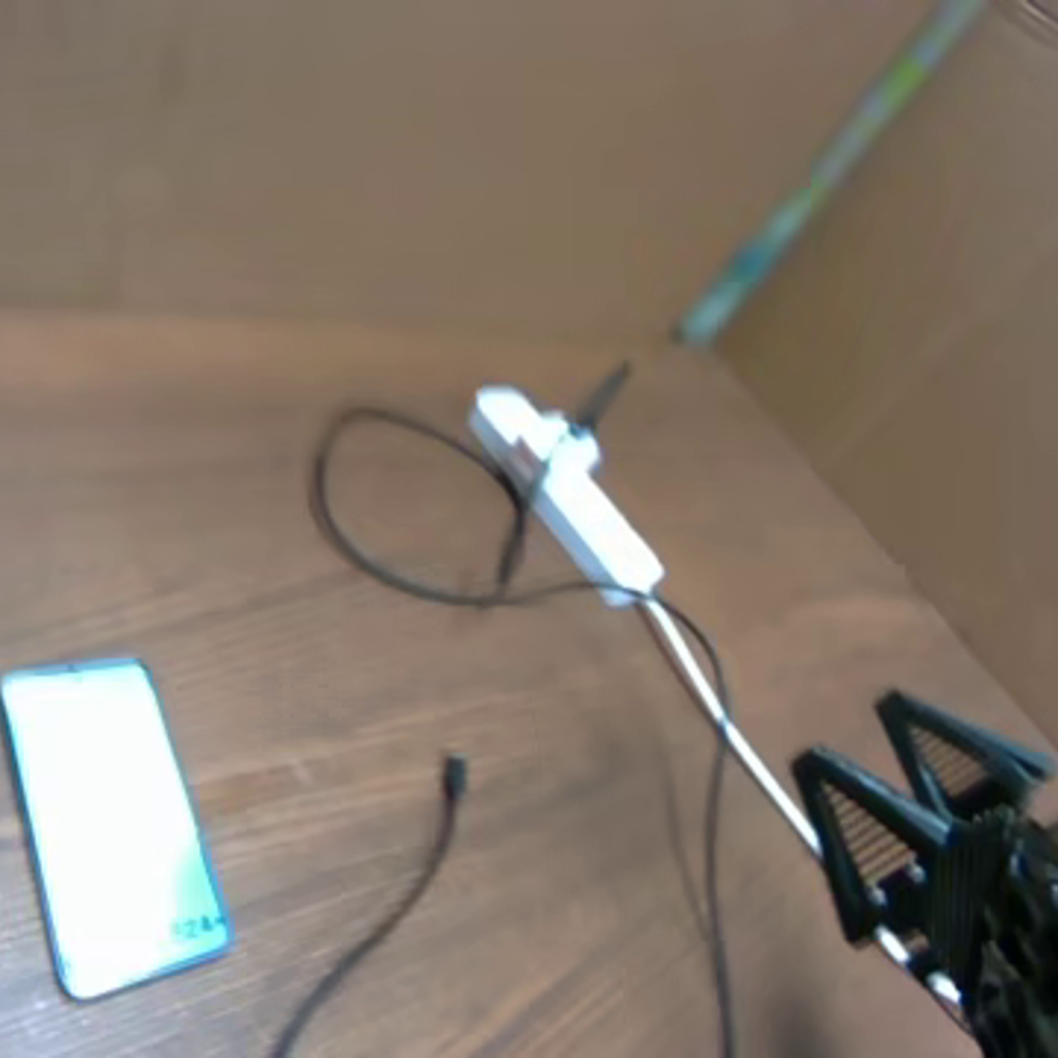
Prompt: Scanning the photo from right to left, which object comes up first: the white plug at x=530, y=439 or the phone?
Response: the white plug

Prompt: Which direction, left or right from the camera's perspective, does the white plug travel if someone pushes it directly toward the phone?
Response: left

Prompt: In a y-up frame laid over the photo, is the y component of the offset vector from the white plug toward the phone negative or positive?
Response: negative

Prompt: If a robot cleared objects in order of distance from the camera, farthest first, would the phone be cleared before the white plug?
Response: no

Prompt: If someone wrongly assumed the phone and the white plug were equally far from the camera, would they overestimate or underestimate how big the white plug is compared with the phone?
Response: underestimate

